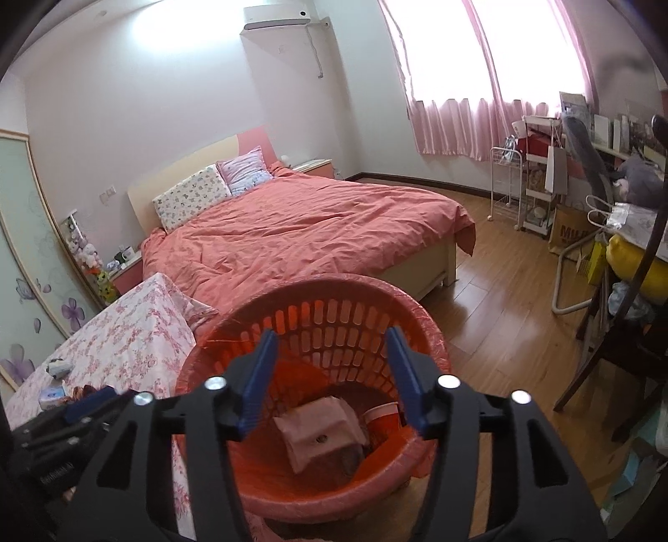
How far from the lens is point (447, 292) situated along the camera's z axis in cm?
122.0

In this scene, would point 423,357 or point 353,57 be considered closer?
point 423,357

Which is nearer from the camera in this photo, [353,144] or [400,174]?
[400,174]

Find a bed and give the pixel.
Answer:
(313,225)

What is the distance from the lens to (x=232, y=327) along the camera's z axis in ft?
0.999

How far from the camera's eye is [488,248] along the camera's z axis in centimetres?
140.4

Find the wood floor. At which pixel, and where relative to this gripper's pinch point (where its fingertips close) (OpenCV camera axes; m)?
[500,313], offset (0.785, 0.153, 0.875)

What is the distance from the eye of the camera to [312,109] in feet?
8.185

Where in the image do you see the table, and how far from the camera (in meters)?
[125, 334], 0.318 meters

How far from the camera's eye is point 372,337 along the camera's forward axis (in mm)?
332

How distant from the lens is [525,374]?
72.8 cm

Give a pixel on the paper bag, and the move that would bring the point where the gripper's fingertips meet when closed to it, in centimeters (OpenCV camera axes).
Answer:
[317, 434], offset (-2.4, 21.4, 21.2)

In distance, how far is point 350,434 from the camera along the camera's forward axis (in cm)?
33.6

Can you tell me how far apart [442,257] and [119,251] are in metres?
2.657

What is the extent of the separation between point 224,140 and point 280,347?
238.6cm

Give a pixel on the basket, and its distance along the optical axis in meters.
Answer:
(334, 284), 0.312 meters

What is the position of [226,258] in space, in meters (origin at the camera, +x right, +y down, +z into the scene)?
(-0.466, -0.062, 1.060)

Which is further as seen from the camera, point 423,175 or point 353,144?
point 353,144

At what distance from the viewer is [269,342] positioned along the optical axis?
0.356 ft

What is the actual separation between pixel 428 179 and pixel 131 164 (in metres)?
2.938

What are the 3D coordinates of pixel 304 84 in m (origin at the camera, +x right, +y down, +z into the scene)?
(-0.309, -2.133, 2.315)

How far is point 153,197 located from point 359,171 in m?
2.433
